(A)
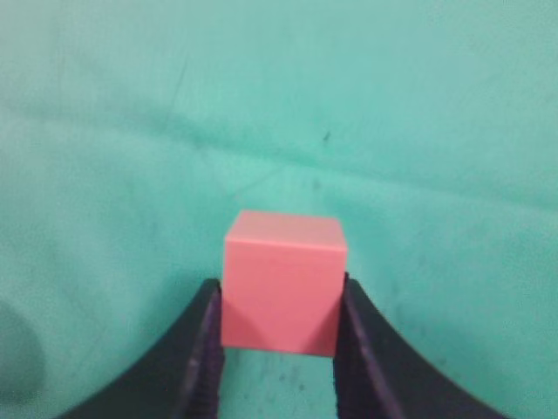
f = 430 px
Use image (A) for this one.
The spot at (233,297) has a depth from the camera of 11.0cm.
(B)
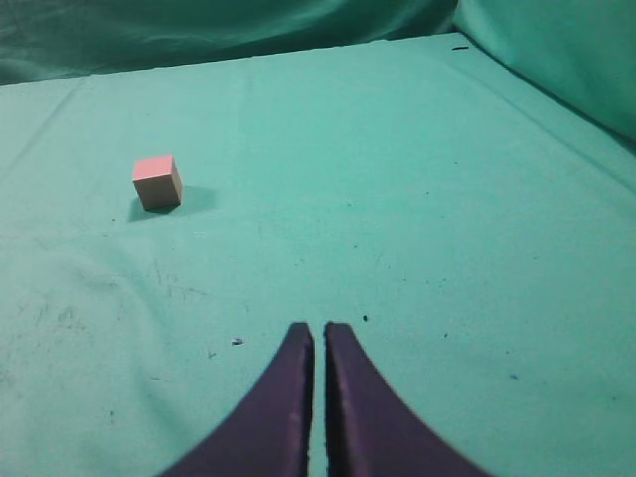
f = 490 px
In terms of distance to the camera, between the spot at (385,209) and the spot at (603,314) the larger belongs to the spot at (385,209).
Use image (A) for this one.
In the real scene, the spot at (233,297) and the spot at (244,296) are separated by 0.3cm, point to point.
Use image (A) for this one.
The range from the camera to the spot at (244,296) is 11.1cm.
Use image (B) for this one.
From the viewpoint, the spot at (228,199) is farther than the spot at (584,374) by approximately 13.1cm.
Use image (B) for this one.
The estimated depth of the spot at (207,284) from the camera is 31.3cm.
